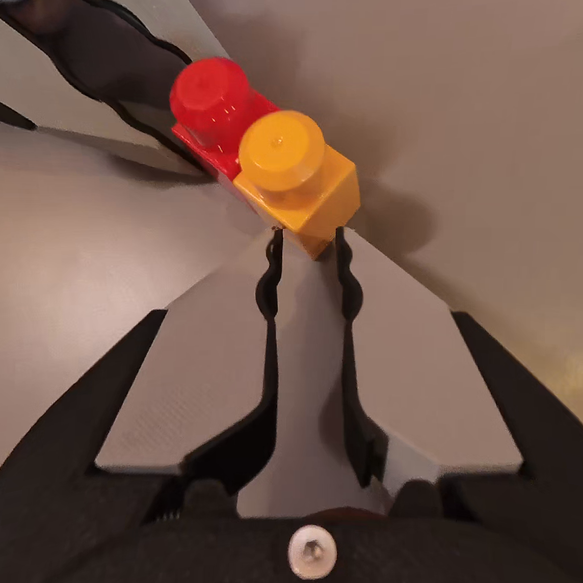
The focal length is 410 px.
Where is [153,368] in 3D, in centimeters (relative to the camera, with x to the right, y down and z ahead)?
(-2.7, 1.5, 8.2)

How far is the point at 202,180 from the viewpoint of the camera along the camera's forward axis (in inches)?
7.44

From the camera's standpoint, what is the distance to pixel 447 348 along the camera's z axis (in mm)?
84

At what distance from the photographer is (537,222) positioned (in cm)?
15.5

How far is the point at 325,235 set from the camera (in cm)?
15.5

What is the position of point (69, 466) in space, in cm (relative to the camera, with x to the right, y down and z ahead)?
(-3.4, 2.6, 6.6)

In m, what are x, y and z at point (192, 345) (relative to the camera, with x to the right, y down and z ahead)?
(-0.020, 0.011, 0.087)

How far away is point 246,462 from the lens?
0.074 metres

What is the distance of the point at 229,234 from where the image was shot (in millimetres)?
182

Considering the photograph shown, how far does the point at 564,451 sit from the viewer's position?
0.213 ft

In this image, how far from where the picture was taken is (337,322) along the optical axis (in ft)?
0.543

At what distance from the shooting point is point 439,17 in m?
0.177
